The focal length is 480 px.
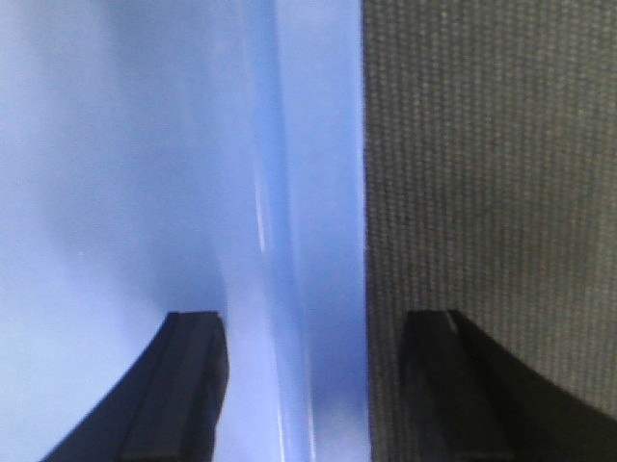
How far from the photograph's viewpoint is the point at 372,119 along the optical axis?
0.376 ft

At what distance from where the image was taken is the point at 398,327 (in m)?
0.132

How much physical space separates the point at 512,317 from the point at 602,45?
0.070 m

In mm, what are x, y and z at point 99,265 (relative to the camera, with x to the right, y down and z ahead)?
(-54, 13, 125)

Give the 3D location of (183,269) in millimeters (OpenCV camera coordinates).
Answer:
(-32, 14, 123)

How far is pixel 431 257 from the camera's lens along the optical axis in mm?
125

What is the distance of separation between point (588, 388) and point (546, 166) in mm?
66

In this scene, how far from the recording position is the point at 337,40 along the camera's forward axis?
8.6cm

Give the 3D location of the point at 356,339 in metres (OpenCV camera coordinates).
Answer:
(0.010, 0.027, 0.104)

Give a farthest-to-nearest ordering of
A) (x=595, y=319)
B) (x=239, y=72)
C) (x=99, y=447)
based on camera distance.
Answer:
(x=595, y=319) → (x=239, y=72) → (x=99, y=447)

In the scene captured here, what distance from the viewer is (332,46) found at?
0.282 feet

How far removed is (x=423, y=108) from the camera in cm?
11.4

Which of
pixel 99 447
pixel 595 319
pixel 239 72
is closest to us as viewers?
pixel 99 447

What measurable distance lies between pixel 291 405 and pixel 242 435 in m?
0.020

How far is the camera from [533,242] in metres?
0.122

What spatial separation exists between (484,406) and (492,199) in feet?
0.187

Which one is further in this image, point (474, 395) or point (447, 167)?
point (447, 167)

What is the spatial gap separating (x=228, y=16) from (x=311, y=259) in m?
0.056

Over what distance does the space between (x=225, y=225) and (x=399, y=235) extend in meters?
0.045

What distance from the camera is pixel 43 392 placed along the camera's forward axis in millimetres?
139

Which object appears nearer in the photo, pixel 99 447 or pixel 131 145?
pixel 99 447

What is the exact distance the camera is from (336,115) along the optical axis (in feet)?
0.296

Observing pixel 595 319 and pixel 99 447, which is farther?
pixel 595 319
